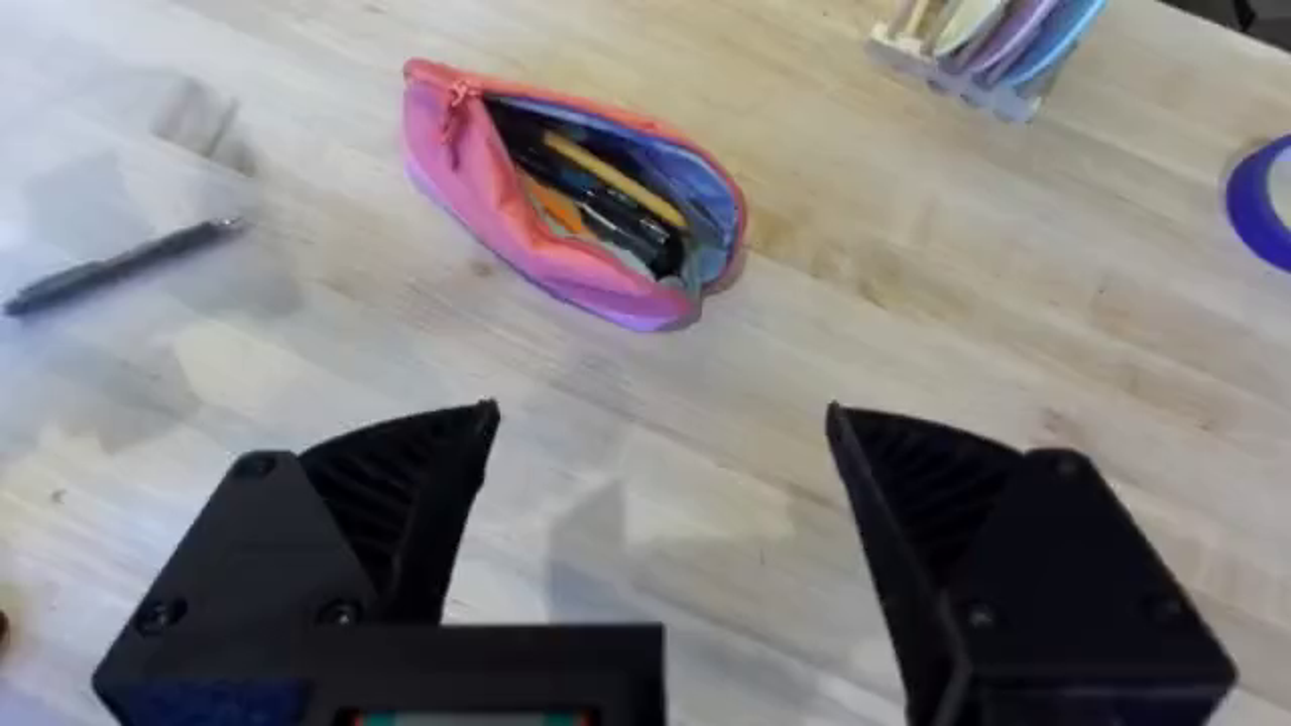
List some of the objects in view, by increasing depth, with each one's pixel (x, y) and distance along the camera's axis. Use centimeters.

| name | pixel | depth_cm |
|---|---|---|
| yellow pencil | [569, 150] | 45.2 |
| black pen | [77, 281] | 45.3 |
| pink pencil case | [616, 214] | 46.0 |
| clear plastic holder | [902, 45] | 51.5 |

